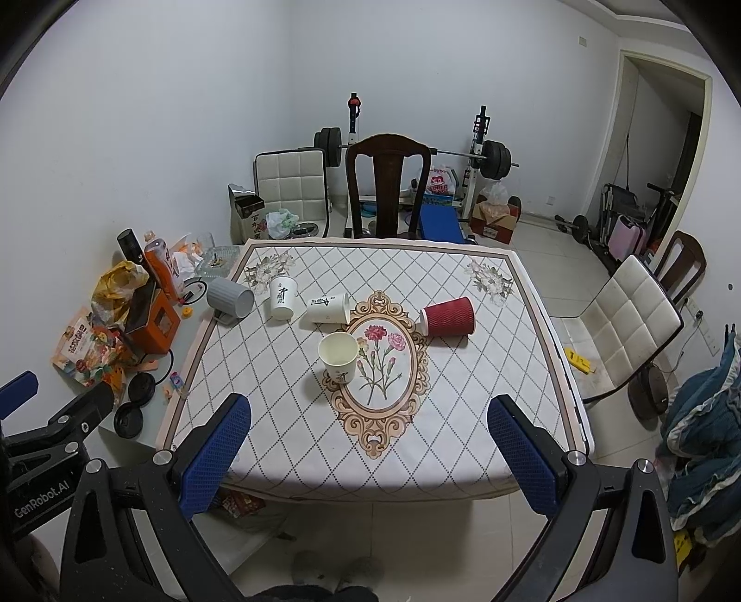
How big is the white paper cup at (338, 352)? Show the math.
True size: about 10.1 cm
Endpoints: (338, 332), (338, 383)
Size in pixels = 383 - 332 = 51 px
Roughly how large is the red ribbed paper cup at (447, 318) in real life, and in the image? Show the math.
True size: about 12.1 cm
Endpoints: (419, 322), (474, 315)
Size in pixels = sqrt((474 - 419)^2 + (322 - 315)^2) = 55 px
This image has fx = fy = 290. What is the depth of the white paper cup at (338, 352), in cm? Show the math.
Depth = focal length * true size / size in pixels = 290 * 10.1 / 51 = 57.4 cm
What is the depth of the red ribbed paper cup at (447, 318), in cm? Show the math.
Depth = focal length * true size / size in pixels = 290 * 12.1 / 55 = 63.8 cm
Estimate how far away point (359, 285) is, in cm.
75.2
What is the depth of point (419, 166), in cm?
214.1
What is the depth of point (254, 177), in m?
1.405
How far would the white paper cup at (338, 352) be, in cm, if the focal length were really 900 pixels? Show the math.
Depth = focal length * true size / size in pixels = 900 * 10.1 / 51 = 178.2 cm
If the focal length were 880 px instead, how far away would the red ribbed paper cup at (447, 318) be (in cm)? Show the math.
Depth = focal length * true size / size in pixels = 880 * 12.1 / 55 = 193.6 cm
